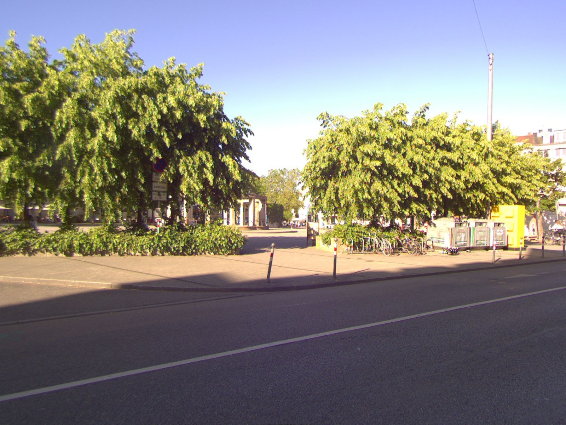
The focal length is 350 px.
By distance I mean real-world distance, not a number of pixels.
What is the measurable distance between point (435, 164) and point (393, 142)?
2765mm

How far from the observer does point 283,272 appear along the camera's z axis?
10.0 m

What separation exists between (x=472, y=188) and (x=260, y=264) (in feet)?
44.4

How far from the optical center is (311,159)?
16563mm

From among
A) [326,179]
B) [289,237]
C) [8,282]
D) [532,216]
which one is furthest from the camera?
[532,216]

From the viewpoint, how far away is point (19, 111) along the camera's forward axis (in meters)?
11.7

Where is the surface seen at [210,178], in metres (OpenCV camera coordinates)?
(-2.84, -1.27, 13.70)

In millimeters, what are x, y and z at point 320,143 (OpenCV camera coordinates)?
(1878, -3296, 17436)

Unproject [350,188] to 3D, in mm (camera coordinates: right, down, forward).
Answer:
(2985, -1030, 15366)

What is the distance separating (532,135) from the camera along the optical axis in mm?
72485

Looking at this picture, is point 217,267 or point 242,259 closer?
point 217,267

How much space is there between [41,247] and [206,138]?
7099mm

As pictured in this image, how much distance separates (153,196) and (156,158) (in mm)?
1436

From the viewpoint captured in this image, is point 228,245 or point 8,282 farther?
point 228,245

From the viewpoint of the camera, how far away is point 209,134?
549 inches

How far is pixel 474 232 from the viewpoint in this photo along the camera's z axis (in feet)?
57.6

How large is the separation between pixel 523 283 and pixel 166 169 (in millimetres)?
11664

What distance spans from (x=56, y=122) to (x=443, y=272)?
13.2 m

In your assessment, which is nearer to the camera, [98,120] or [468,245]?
[98,120]

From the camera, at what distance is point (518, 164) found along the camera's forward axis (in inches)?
820

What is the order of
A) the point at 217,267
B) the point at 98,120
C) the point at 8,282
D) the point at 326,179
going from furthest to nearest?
the point at 326,179
the point at 98,120
the point at 217,267
the point at 8,282

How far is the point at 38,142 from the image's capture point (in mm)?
12347

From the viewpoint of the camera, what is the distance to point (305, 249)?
16195mm
